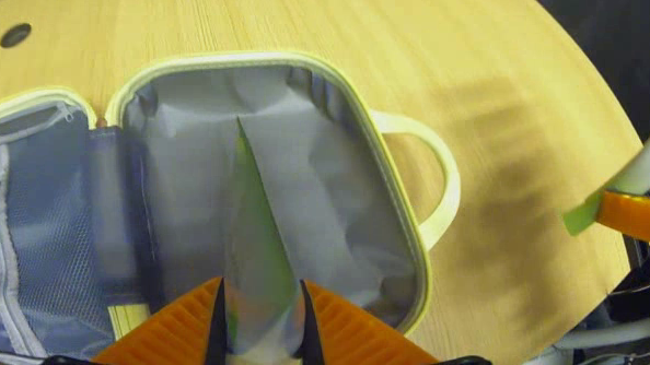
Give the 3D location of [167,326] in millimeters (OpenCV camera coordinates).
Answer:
(-50, 59, 103)

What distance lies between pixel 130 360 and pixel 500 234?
392mm

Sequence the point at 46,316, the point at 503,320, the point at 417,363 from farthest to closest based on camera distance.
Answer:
the point at 503,320 > the point at 46,316 > the point at 417,363

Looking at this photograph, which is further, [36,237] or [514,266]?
[514,266]

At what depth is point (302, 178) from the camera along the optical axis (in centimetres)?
34.2

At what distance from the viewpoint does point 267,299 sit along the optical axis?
11.5cm

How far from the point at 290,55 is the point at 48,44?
357 millimetres

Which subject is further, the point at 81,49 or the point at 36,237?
the point at 81,49

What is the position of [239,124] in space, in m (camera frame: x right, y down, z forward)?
(-0.086, -0.066, 0.340)

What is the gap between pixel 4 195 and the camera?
0.751 ft

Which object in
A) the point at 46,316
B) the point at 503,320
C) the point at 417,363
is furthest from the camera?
the point at 503,320

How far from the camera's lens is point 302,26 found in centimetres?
43.1

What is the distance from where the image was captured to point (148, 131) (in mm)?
313

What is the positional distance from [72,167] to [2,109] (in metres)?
0.12

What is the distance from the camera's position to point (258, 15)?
42.4cm

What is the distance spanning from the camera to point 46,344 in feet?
0.65

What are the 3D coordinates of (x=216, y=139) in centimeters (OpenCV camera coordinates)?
(-11.0, -4.9, 33.9)

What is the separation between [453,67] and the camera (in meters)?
0.46

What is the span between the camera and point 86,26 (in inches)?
14.20

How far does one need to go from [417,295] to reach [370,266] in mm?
64

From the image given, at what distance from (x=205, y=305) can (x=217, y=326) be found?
1.7cm

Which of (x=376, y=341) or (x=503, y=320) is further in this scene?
(x=503, y=320)

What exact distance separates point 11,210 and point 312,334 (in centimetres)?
30.4
